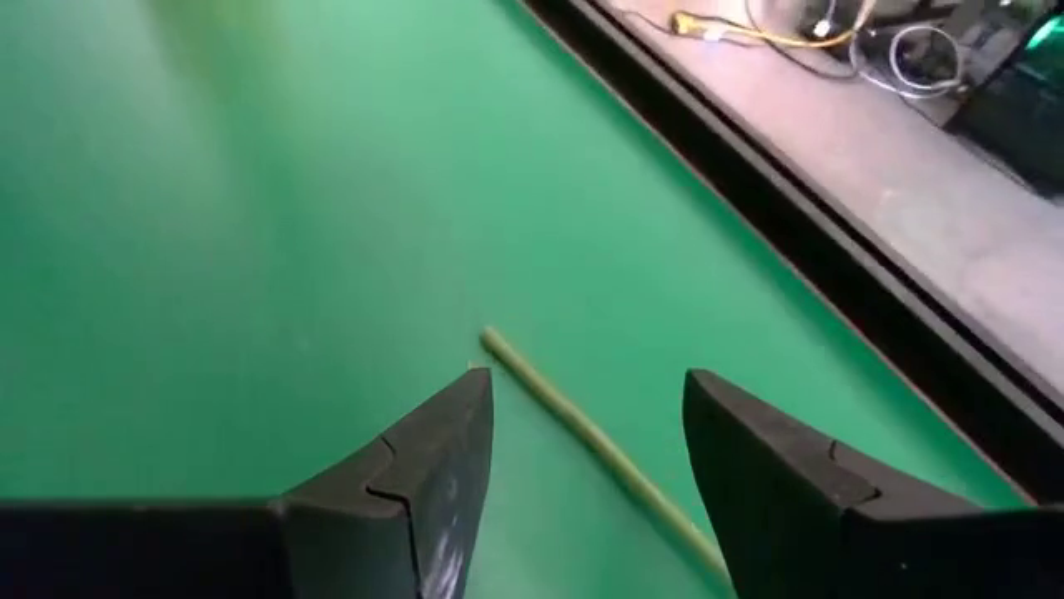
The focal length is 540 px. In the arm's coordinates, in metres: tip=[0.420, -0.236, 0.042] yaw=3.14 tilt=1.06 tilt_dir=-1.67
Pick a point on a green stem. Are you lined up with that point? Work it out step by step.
Green stem: pixel (591, 433)
Where the gripper would land, going straight down: (553, 473)
Error right in the picture ~ 0.010 m
Error up in the picture ~ 0.011 m
Picture right, in the arm's axes = (cos(yaw), sin(yaw)) = (cos(3.14), sin(3.14)) = (-1.000, 0.002)
Picture up, in the arm's axes = (-sin(yaw), cos(yaw)) = (-0.002, -1.000)
Move = error right * picture right + error up * picture up = 0.010 * (-1.000, 0.002) + 0.011 * (-0.002, -1.000) = (-0.010, -0.011) m
New position = tip + move = (0.420, -0.236) + (-0.010, -0.011) = (0.410, -0.247) m
Length of the move = sqrt((-0.010)**2 + (-0.011)**2) = 0.015 m
Lined up (within 0.02 m)? 0.015 < 0.02, so yes
